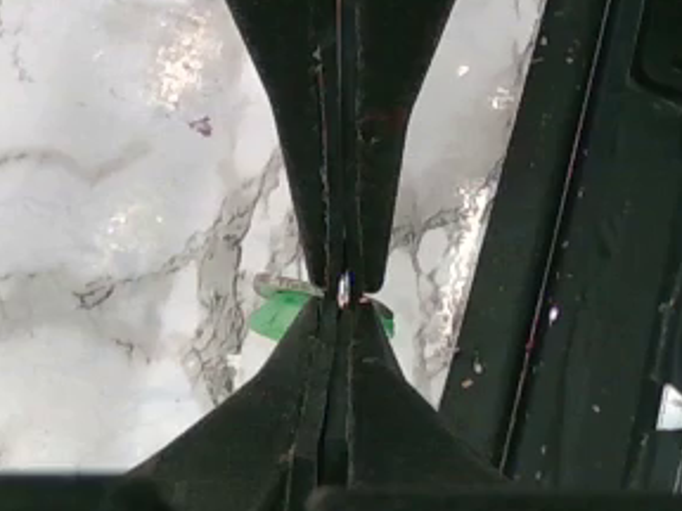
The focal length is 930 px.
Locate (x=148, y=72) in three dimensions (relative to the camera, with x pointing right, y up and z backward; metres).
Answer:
(-0.069, 0.066, -0.331)

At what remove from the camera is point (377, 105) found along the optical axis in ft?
0.389

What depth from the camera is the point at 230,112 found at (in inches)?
13.06

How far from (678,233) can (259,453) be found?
0.955 ft

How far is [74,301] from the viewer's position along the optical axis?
12.37 inches

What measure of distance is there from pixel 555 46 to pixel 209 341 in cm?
17.2

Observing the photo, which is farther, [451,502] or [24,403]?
[24,403]

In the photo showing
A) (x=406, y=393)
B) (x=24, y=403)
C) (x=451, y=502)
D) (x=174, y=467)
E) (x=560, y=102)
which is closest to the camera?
(x=451, y=502)

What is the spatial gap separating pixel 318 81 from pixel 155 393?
21.5cm

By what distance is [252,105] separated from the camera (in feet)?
1.093

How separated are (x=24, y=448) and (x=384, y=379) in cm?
22.8

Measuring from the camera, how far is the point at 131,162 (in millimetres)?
324

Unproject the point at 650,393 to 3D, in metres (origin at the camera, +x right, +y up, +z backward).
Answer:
(0.112, -0.050, -0.333)

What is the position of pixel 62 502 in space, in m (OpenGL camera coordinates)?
(-0.010, -0.009, -0.035)

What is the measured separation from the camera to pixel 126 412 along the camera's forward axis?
1.018 feet

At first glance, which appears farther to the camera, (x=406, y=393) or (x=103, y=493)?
(x=406, y=393)

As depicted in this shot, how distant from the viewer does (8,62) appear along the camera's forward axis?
32.5 centimetres

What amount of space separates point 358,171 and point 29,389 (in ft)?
0.707

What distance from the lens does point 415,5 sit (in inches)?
4.21

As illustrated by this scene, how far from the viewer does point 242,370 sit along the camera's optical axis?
317 millimetres

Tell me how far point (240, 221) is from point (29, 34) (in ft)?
0.328

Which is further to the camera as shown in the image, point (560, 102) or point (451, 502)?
point (560, 102)

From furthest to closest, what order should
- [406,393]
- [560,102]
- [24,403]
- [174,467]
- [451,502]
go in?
[560,102], [24,403], [406,393], [174,467], [451,502]
